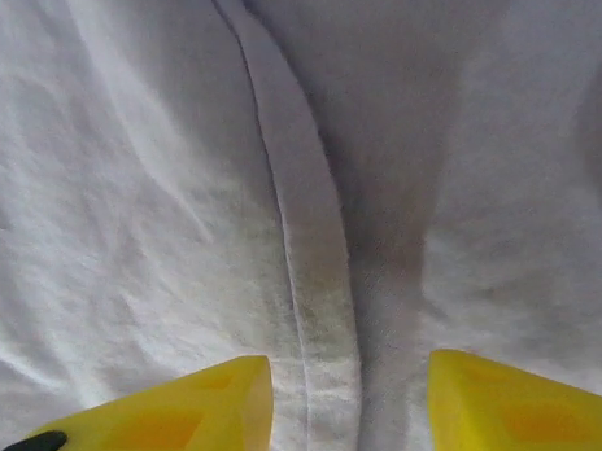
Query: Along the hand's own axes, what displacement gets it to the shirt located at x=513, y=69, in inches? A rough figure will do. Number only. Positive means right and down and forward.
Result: +1, -2, +1
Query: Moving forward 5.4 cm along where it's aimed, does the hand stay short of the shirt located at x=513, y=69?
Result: nope
